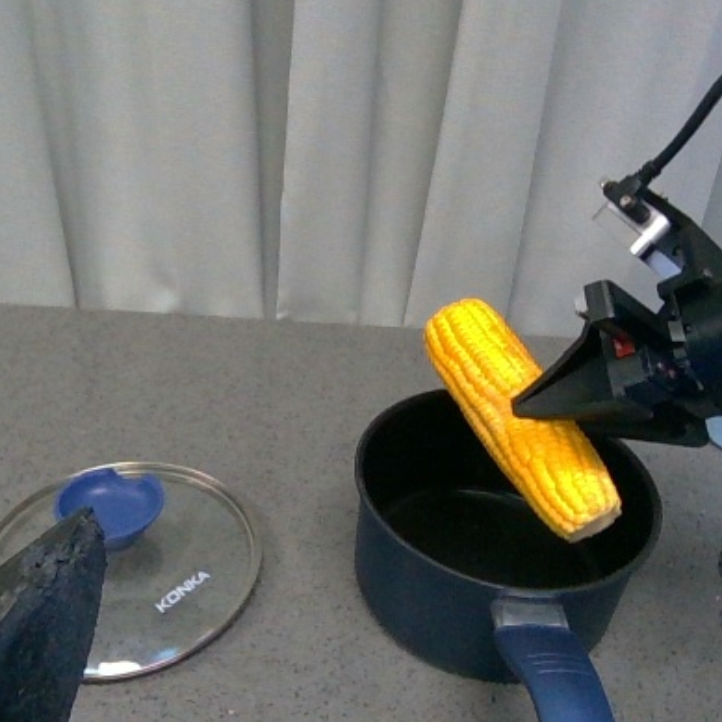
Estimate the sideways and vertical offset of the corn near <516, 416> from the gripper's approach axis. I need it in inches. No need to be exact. Right by 3 in, down by 5 in.
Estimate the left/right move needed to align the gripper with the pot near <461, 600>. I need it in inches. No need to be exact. Right by 2 in.
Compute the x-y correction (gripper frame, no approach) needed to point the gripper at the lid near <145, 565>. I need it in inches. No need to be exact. Left by 5 in, down by 10 in.
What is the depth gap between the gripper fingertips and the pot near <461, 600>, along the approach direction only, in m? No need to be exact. 0.19 m.
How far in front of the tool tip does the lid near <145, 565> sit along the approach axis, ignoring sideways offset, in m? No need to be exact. 0.27 m.
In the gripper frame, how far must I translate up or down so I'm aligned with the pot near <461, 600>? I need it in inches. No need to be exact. Down by 8 in.
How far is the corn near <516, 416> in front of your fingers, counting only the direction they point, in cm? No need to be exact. 24 cm.
